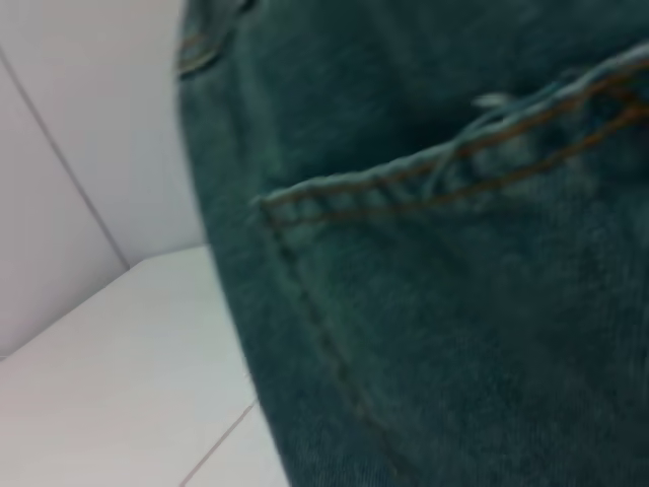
Question: Depth estimate for the spot at pixel (178, 193), please. Give it in m. Digits only.
Answer: 0.937

Question: How far is the spot at pixel (40, 282) away from the spot at pixel (178, 193) in m? Digits only.
Answer: 0.246

Question: Let me check the distance from the spot at pixel (184, 395) to the spot at pixel (46, 439). Give it in m. Digits only.
Answer: 0.152

Question: Estimate the distance between the camera and the spot at pixel (184, 395). Give it in m. Digits only.
Answer: 0.510

